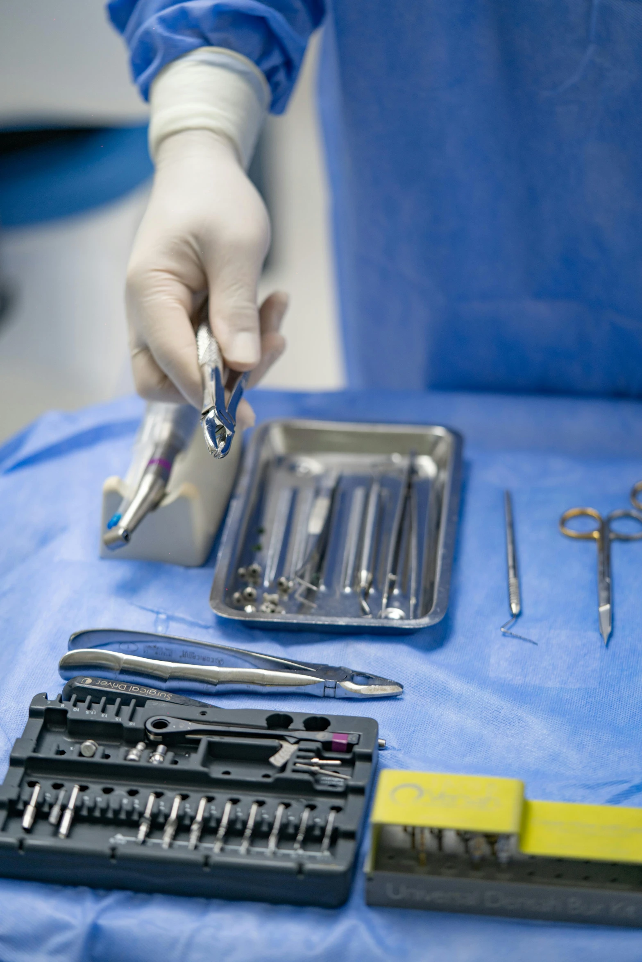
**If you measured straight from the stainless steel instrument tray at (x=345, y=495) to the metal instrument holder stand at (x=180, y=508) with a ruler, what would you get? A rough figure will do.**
5 inches

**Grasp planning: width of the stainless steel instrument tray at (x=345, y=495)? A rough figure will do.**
6 inches

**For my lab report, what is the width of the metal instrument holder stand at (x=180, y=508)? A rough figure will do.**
3 inches

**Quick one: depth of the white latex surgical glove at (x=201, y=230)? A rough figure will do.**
33 inches

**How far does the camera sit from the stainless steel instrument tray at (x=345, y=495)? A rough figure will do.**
36 inches

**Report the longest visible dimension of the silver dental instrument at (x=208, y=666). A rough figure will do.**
7 inches

